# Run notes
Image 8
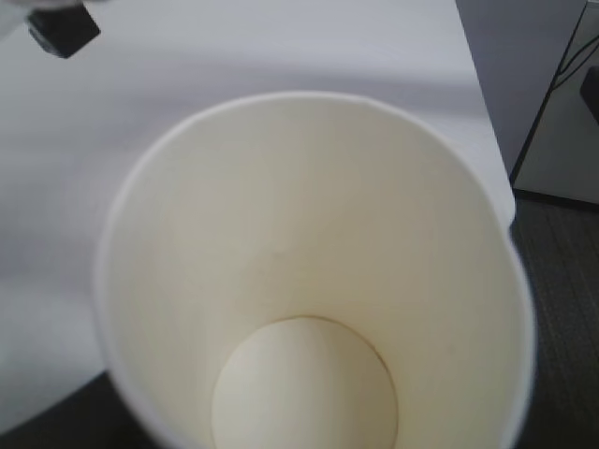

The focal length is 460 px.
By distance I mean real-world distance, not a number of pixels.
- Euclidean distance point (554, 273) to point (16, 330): 116.7 centimetres
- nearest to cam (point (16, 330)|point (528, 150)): point (16, 330)
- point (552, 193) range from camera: 122.7 centimetres
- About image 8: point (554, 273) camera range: 111.1 centimetres
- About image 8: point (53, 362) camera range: 20.3 centimetres
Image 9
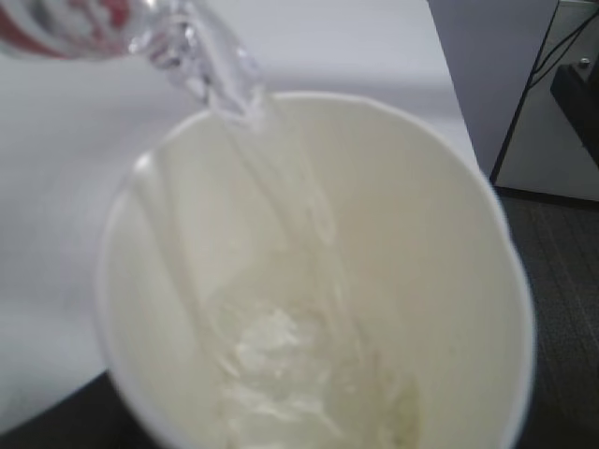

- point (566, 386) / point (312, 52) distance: 87.2 centimetres
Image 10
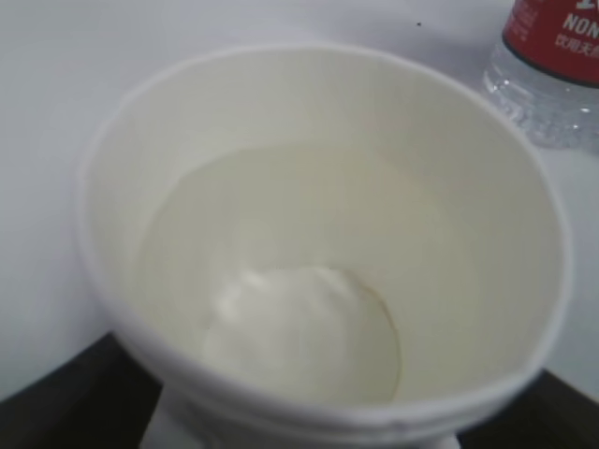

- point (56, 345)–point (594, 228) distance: 18.7 centimetres
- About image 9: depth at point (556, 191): 123.9 centimetres
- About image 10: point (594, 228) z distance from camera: 17.3 centimetres
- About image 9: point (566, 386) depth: 91.8 centimetres
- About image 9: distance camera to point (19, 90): 37.2 centimetres
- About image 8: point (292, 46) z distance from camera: 41.9 centimetres
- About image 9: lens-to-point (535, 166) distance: 119.1 centimetres
